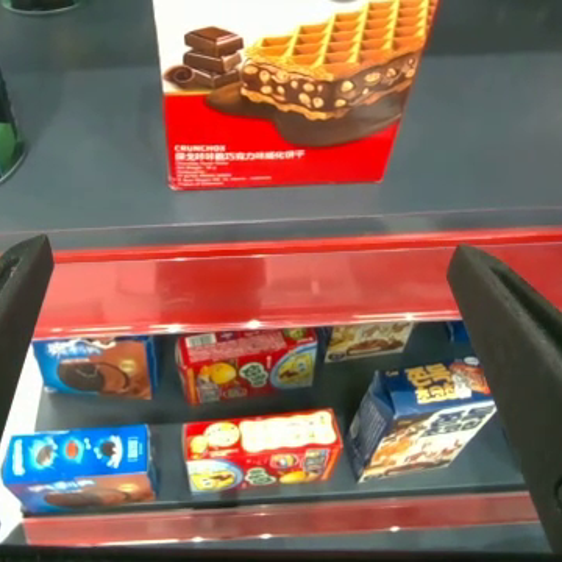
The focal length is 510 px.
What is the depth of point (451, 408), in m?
0.41
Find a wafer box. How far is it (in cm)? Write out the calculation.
Location: (291, 71)
Edge pixels: (164, 95), (408, 95)
Apparent size = 408 - 164 = 244 px
True size ≈ 9.2 cm
Depth = focal length * true size / apparent size = 510 * 9.2 / 244 = 19.2 cm
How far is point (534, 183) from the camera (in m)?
0.22
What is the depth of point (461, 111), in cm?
25.9
